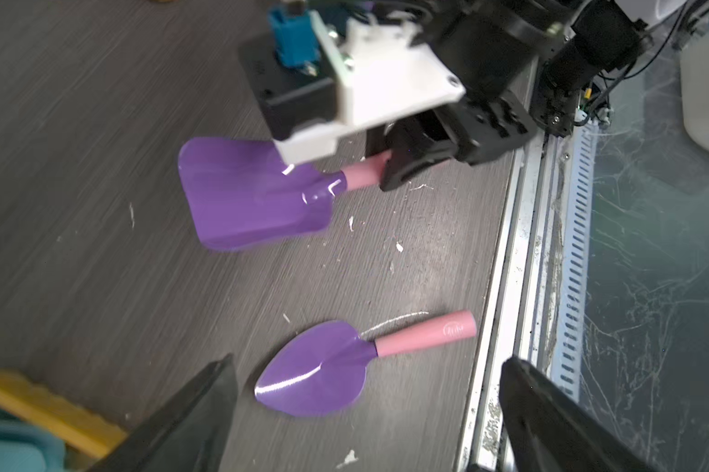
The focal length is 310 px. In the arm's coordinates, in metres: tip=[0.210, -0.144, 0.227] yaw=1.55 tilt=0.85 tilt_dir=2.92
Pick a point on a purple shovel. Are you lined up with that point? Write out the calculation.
Purple shovel: at (249, 194)
Spot straight below the gripper: (314, 347)
Offset right in the image ≈ -0.053 m
Offset up in the image ≈ 0.087 m
Image right, in the arm's axes = (cos(yaw), sin(yaw)) = (cos(1.55), sin(1.55)) = (0.021, 1.000)
Image up, in the arm's axes = (-sin(yaw), cos(yaw)) = (-1.000, 0.021)
Move = offset right · image right + offset up · image up = -0.053 · (0.021, 1.000) + 0.087 · (-1.000, 0.021) = (-0.088, -0.051) m
Target = tip + move = (0.210, -0.144) + (-0.088, -0.051) = (0.122, -0.195) m
Distance to move = √((-0.088)² + (-0.051)²) = 0.102 m
Lined up (within 0.02 m)? 0.102 ≥ 0.02, so no
